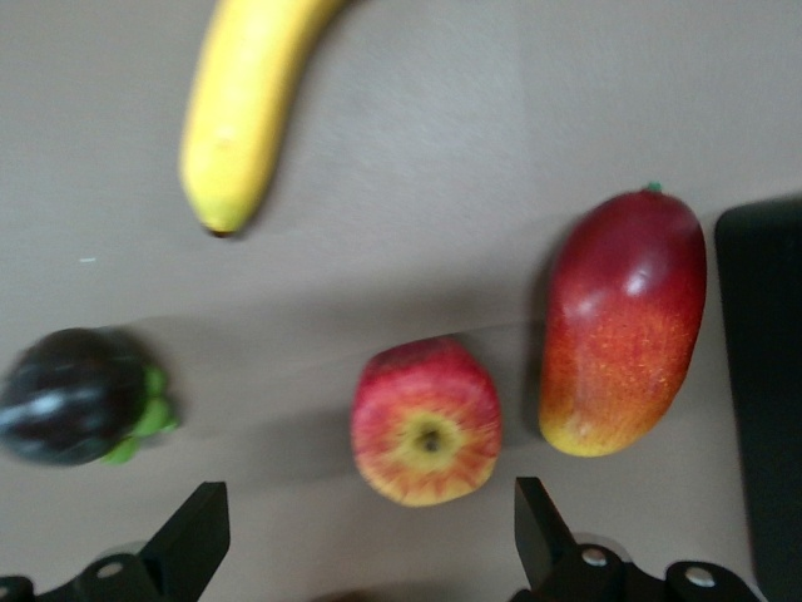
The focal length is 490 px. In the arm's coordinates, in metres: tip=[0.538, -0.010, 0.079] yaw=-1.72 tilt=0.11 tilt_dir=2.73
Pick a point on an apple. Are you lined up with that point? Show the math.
Apple: pixel (426, 420)
Spot straight below the gripper: (380, 449)
Error right in the picture ≈ 0.019 m
Error up in the picture ≈ 0.011 m
Picture right, in the arm's axes = (cos(yaw), sin(yaw)) = (cos(-1.72), sin(-1.72)) = (-0.149, -0.989)
Picture up, in the arm's axes = (-sin(yaw), cos(yaw)) = (0.989, -0.149)
Move = error right · picture right + error up · picture up = 0.019 · (-0.149, -0.989) + 0.011 · (0.989, -0.149) = (0.008, -0.020) m
Target = tip + move = (0.538, -0.010) + (0.008, -0.020) = (0.546, -0.030) m
Length of the move = √(0.008² + (-0.020)²) = 0.022 m
Lined up (within 0.02 m)? 0.022 ≥ 0.02, so no
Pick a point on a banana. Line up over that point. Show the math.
Banana: pixel (243, 107)
Spot straight below the gripper: (380, 449)
Error right in the picture ≈ -0.053 m
Error up in the picture ≈ 0.136 m
Picture right, in the arm's axes = (cos(yaw), sin(yaw)) = (cos(-1.72), sin(-1.72)) = (-0.149, -0.989)
Picture up, in the arm's axes = (-sin(yaw), cos(yaw)) = (0.989, -0.149)
Move = error right · picture right + error up · picture up = -0.053 · (-0.149, -0.989) + 0.136 · (0.989, -0.149) = (0.142, 0.032) m
Target = tip + move = (0.538, -0.010) + (0.142, 0.032) = (0.680, 0.022) m
Length of the move = √(0.142² + 0.032²) = 0.146 m
Lined up before moving (within 0.02 m)? 0.146 ≥ 0.02, so no
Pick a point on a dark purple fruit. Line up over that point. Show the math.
Dark purple fruit: pixel (75, 394)
Spot straight below the gripper: (380, 449)
Error right in the picture ≈ -0.129 m
Error up in the picture ≈ 0.020 m
Picture right, in the arm's axes = (cos(yaw), sin(yaw)) = (cos(-1.72), sin(-1.72)) = (-0.149, -0.989)
Picture up, in the arm's axes = (-sin(yaw), cos(yaw)) = (0.989, -0.149)
Move = error right · picture right + error up · picture up = -0.129 · (-0.149, -0.989) + 0.020 · (0.989, -0.149) = (0.039, 0.125) m
Target = tip + move = (0.538, -0.010) + (0.039, 0.125) = (0.577, 0.115) m
Length of the move = √(0.039² + 0.125²) = 0.131 m
Lined up before moving (within 0.02 m)? 0.131 ≥ 0.02, so no
